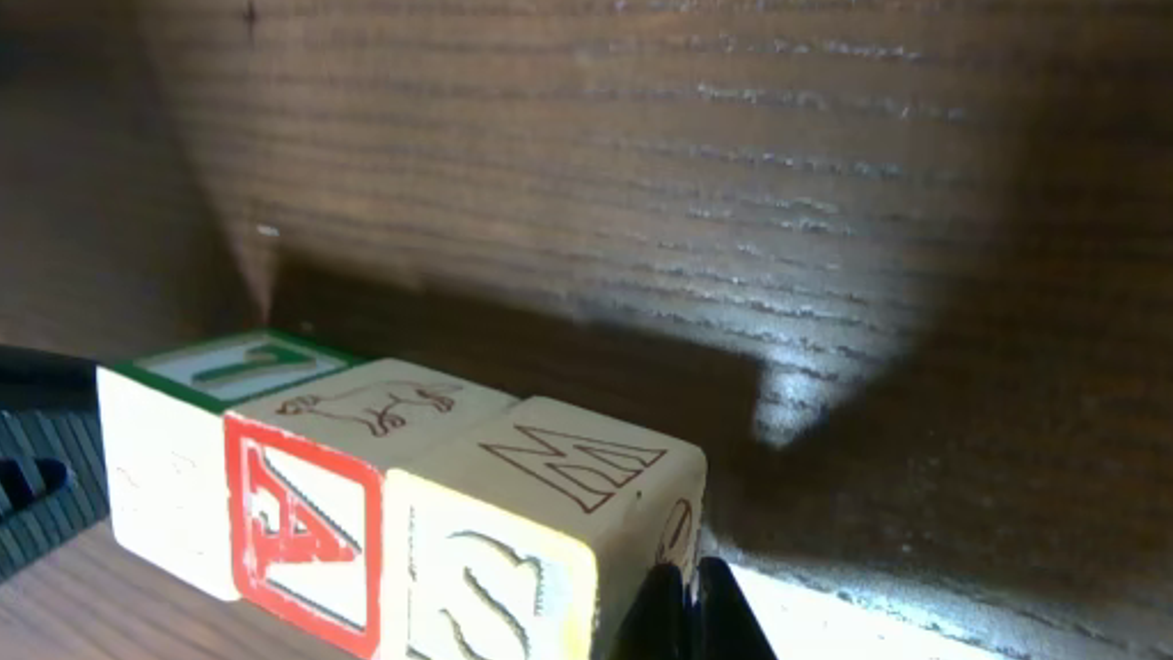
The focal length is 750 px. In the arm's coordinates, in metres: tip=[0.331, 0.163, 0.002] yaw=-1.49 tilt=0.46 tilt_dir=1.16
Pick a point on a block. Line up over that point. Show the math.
Block: pixel (548, 505)
Spot straight below the gripper: (715, 573)
Gap right in the image ≈ -0.012 m
Gap up in the image ≈ 0.019 m
Image right, in the arm's axes = (cos(yaw), sin(yaw)) = (cos(-1.49), sin(-1.49)) = (0.081, -0.997)
Image up, in the arm's axes = (-sin(yaw), cos(yaw)) = (0.997, 0.081)
Move = gap right × image right + gap up × image up = -0.012 × (0.081, -0.997) + 0.019 × (0.997, 0.081) = (0.018, 0.014) m
Target = tip + move = (0.331, 0.163) + (0.018, 0.014) = (0.349, 0.177) m
Distance to move = √(0.018² + 0.014²) = 0.023 m
Lined up already (within 0.02 m)? 0.023 ≥ 0.02, so no
